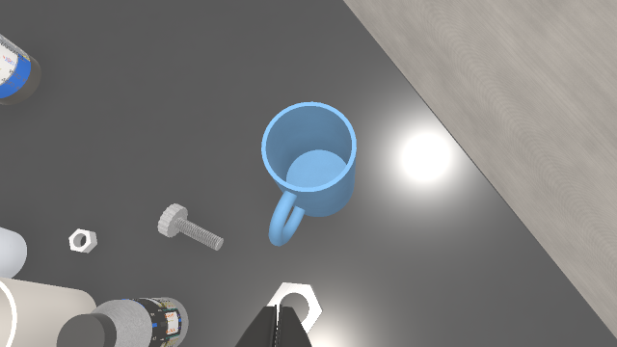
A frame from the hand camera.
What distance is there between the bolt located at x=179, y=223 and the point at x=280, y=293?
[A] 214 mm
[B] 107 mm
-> [B]
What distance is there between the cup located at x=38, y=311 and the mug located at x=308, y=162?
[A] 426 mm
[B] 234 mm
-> [B]
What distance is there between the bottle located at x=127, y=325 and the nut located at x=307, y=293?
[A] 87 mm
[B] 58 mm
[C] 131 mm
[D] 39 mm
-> [C]
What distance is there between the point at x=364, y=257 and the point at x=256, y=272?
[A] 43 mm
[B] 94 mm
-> [B]
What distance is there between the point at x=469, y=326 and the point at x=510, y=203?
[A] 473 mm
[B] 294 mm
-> [B]
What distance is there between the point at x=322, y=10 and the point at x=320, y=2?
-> 10 mm
